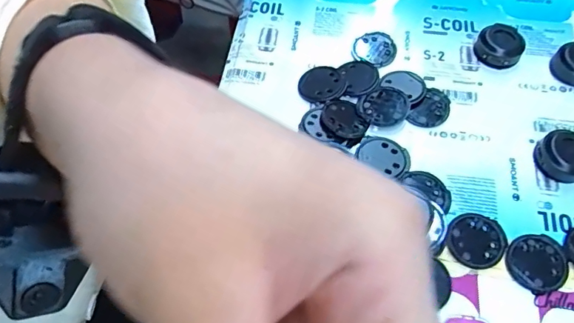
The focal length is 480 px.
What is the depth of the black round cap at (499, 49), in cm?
31.4
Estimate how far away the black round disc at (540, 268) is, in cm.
24.5
